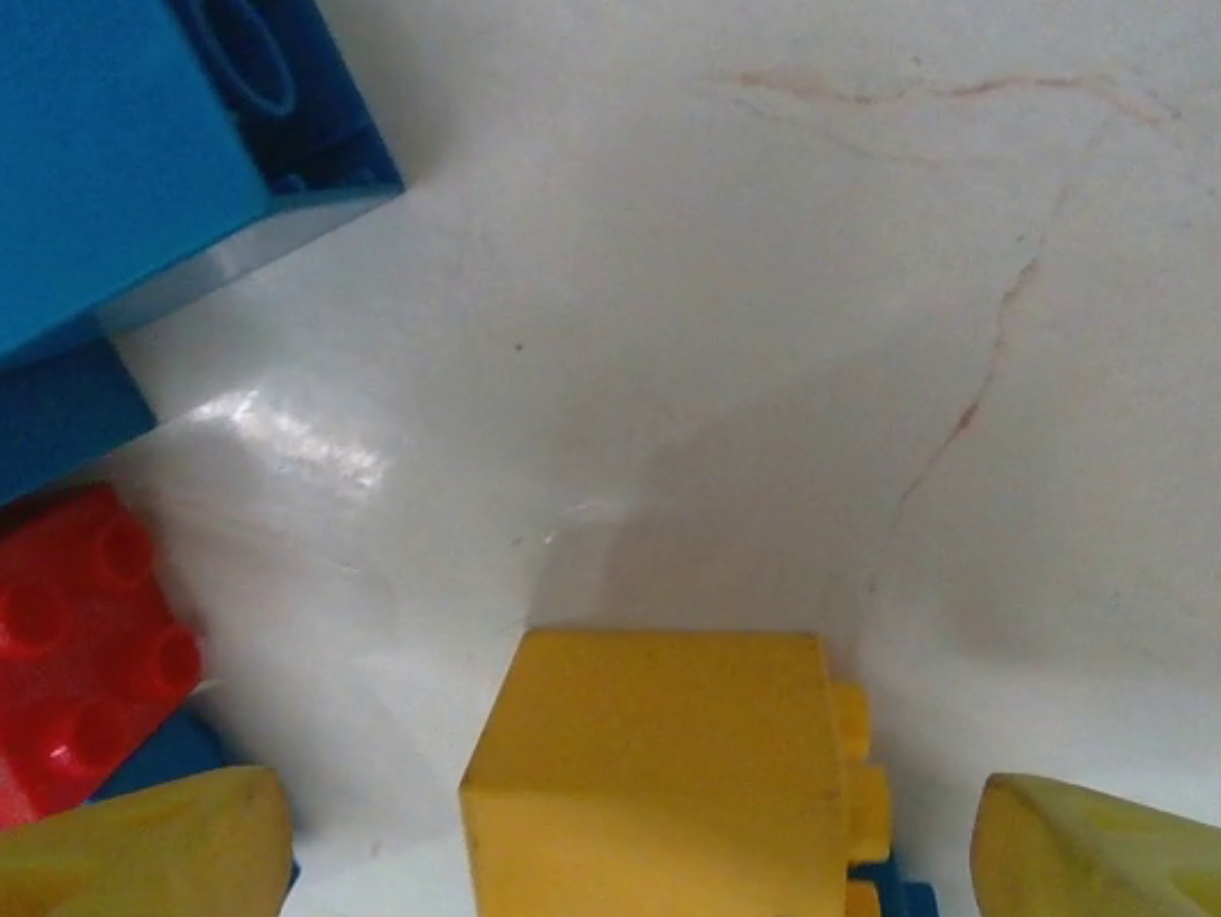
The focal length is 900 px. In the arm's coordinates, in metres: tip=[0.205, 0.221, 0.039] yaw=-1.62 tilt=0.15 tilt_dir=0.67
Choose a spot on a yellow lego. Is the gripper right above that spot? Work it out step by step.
Yellow lego: at (659, 826)
Spot straight below the gripper: (632, 815)
Error right in the picture ≈ 0.003 m
Error up in the picture ≈ 0.003 m
Picture right, in the arm's axes = (cos(yaw), sin(yaw)) = (cos(-1.62), sin(-1.62)) = (-0.049, -0.999)
Picture up, in the arm's axes = (-sin(yaw), cos(yaw)) = (0.999, -0.049)
Move = error right * picture right + error up * picture up = 0.003 * (-0.049, -0.999) + 0.003 * (0.999, -0.049) = (0.003, -0.003) m
Goal = tip + move = (0.205, 0.221) + (0.003, -0.003) = (0.208, 0.218) m
Distance to move = sqrt(0.003^2 + (-0.003)^2) = 0.004 m
Lined up (within 0.02 m)? 0.004 < 0.02, so yes
